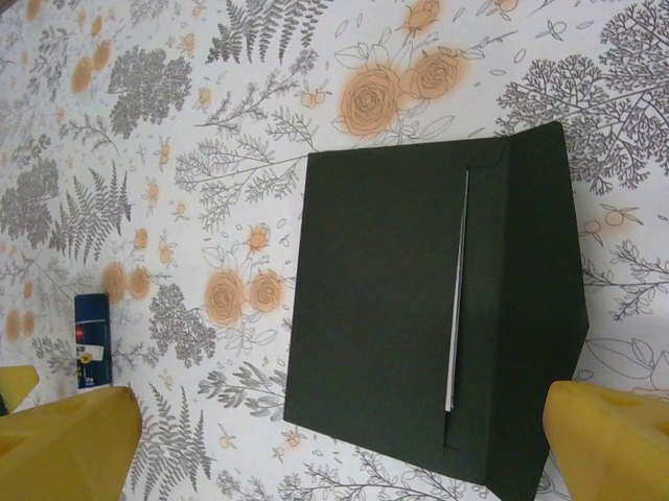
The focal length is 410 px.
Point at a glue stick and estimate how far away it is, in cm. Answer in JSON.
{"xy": [92, 340], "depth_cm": 36.0}
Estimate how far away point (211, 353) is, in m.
0.306
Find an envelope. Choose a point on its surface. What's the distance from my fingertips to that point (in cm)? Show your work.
Where the fingertips would meet: pixel (342, 405), depth ≈ 9.3 cm
Envelope: pixel (376, 313), depth ≈ 23.6 cm
Forward = object depth - fingertip depth = 23.6 - 9.3 = 14.3 cm
Right of the fingertips ≈ 2.1 cm
Down from the fingertips ≈ 0.1 cm
Straight-line distance = √(forward² + right² + down²) = √(14.3² + 2.1² + 0.1²) = 14.5 cm
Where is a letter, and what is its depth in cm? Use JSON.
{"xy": [453, 360], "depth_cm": 20.9}
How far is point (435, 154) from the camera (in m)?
0.224
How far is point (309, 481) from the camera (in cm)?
25.3
